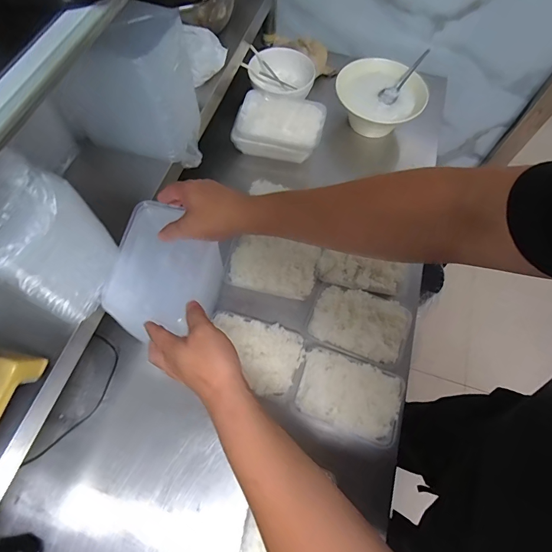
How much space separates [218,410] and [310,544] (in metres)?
0.127

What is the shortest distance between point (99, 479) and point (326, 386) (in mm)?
354

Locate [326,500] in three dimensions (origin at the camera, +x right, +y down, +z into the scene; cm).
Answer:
(3.9, 17.1, 28.8)

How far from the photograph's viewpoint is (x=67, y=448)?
563 millimetres

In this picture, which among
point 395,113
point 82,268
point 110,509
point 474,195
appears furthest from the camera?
point 395,113

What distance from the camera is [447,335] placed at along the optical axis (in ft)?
4.455

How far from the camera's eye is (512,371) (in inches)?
52.15

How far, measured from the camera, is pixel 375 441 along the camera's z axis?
1.855ft

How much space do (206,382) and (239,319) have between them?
0.873 feet

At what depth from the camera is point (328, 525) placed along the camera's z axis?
0.274m

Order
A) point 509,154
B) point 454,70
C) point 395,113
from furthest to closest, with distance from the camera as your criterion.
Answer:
point 509,154
point 454,70
point 395,113

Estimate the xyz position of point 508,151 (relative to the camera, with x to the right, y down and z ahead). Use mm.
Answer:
(726, -389, 1137)

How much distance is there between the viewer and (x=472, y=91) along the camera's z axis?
3.206 ft

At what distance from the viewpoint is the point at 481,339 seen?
52.34 inches

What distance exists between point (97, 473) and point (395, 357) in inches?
18.98

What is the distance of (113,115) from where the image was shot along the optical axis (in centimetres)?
54.2

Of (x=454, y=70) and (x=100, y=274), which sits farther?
(x=454, y=70)

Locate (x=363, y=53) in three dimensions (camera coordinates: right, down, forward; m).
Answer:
(0.238, -0.606, 0.989)

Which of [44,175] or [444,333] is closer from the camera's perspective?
[44,175]

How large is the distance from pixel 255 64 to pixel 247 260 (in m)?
0.481

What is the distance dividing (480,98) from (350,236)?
2.916ft

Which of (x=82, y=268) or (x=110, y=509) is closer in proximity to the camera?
(x=82, y=268)

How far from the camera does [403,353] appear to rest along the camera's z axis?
61.6 centimetres
